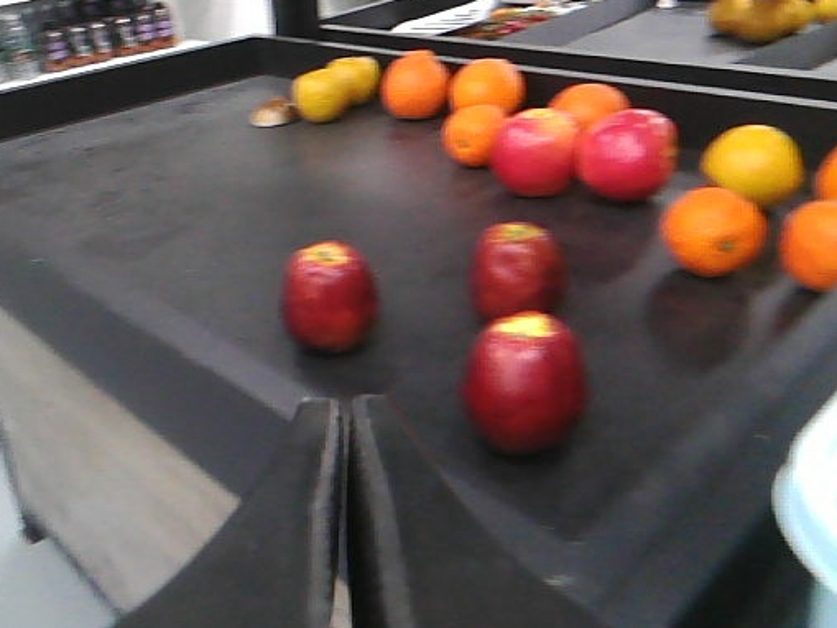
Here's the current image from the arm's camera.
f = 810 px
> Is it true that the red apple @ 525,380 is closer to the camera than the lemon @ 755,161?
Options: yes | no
yes
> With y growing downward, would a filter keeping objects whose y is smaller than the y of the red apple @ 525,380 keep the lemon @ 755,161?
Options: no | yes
yes
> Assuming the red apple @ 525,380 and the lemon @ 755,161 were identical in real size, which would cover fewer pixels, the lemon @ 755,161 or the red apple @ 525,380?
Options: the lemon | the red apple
the lemon
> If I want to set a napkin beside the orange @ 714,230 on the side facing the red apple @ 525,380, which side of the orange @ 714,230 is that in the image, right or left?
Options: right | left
left
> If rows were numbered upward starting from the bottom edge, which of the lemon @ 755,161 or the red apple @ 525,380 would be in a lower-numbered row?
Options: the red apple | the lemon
the red apple
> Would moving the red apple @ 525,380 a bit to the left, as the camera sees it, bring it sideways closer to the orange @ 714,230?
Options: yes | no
no
